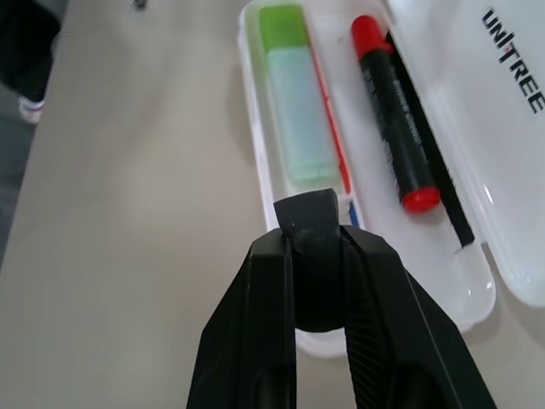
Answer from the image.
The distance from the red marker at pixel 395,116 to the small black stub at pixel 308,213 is 12.5 cm.
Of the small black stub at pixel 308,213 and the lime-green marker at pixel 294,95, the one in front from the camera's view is the small black stub.
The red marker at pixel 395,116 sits 19.7 cm from the camera.
